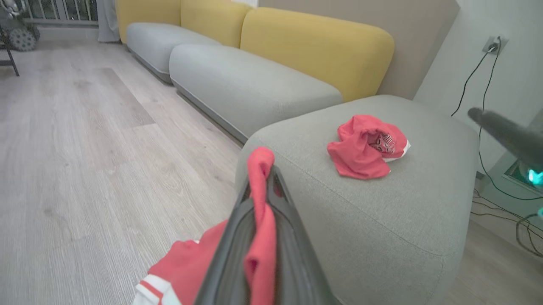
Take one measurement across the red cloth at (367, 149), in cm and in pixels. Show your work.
Real size ≈ 14.7 cm
Edge pixels: (339, 127), (388, 166)
Size in the image = √((388 − 339)² + (166 − 127)²) = 63 px
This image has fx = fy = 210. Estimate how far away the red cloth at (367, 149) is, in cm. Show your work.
Distance from the camera = focal length × real size / size in the image = 210 × 14.7 / 63 = 49.0 cm
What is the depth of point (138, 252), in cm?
57.9
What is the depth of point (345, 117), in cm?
72.8
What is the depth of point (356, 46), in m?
1.10
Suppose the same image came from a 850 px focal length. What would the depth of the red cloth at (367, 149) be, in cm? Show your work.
Distance from the camera = focal length × real size / size in the image = 850 × 14.7 / 63 = 198.3 cm
